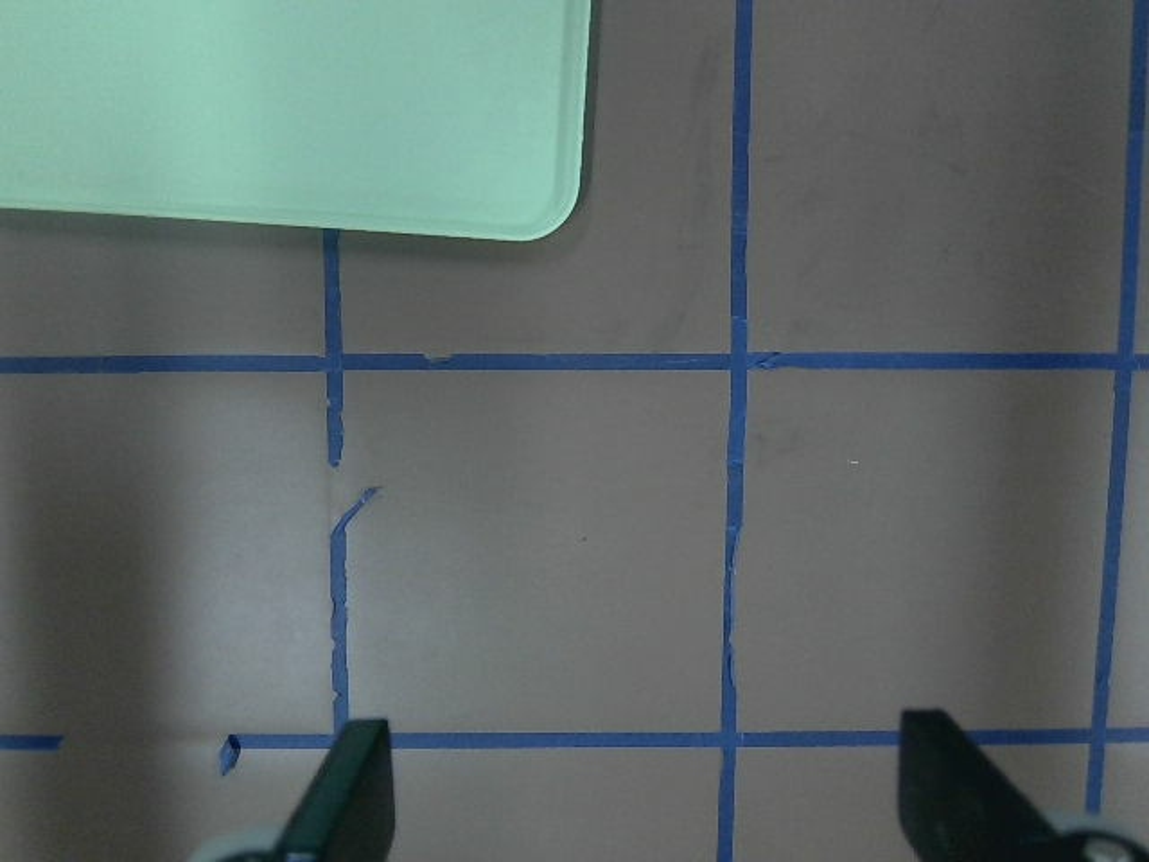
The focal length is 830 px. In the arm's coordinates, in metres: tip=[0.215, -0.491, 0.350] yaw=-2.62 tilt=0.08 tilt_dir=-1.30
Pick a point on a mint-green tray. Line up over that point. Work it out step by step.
Mint-green tray: pixel (368, 115)
Spot straight below the gripper: (593, 512)
Offset right in the image ≈ -0.123 m
Offset up in the image ≈ 0.231 m
Image right, in the arm's axes = (cos(yaw), sin(yaw)) = (cos(-2.62), sin(-2.62)) = (-0.867, -0.498)
Image up, in the arm's axes = (-sin(yaw), cos(yaw)) = (0.498, -0.867)
Move = offset right · image right + offset up · image up = -0.123 · (-0.867, -0.498) + 0.231 · (0.498, -0.867) = (0.222, -0.139) m
Goal = tip + move = (0.215, -0.491) + (0.222, -0.139) = (0.437, -0.630) m
Length of the move = √(0.222² + (-0.139)²) = 0.262 m
Already lined up (within 0.02 m)? 0.262 ≥ 0.02, so no
